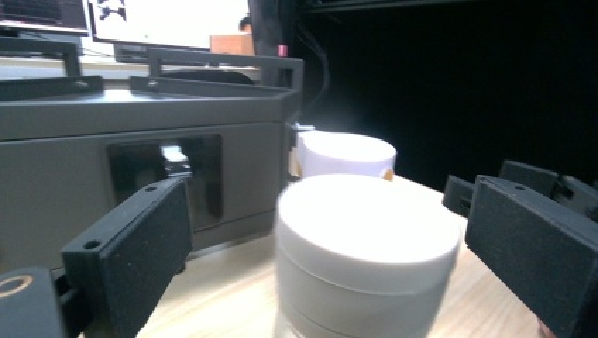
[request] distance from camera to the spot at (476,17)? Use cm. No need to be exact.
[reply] 102 cm
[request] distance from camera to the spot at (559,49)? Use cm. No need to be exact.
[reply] 84 cm
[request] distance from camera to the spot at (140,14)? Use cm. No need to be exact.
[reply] 161 cm
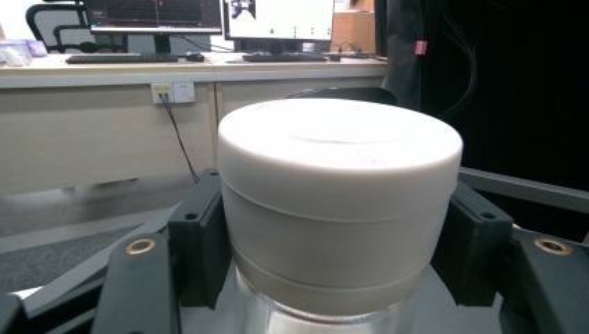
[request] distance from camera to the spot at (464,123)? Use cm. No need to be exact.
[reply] 139 cm
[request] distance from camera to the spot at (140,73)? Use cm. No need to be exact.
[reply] 126 cm
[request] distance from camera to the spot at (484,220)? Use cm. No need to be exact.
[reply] 7 cm
